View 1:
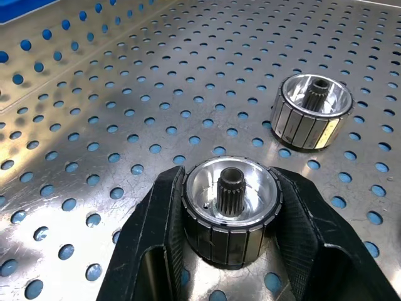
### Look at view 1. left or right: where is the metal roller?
right

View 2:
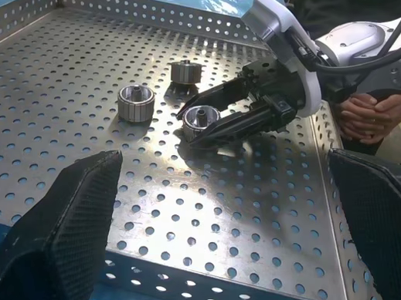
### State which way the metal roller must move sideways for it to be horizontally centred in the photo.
right

